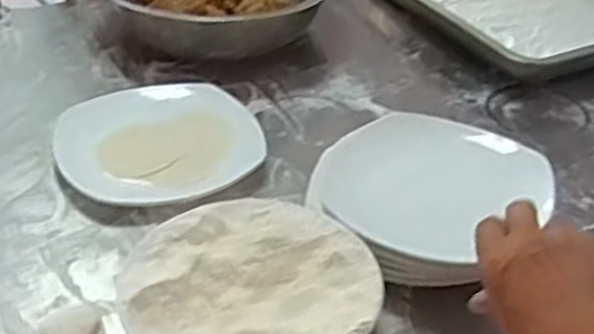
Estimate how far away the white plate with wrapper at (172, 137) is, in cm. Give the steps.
Endpoints: (53, 160), (263, 130)
Real size ≈ 19.4 cm
Size in the image = √((263 - 53)² + (160 - 130)²) = 212 px
Focal length ≈ 810 px
Distance from the camera = focal length · real size / size in the image = 810 · 19.4 / 212 = 74.1 cm
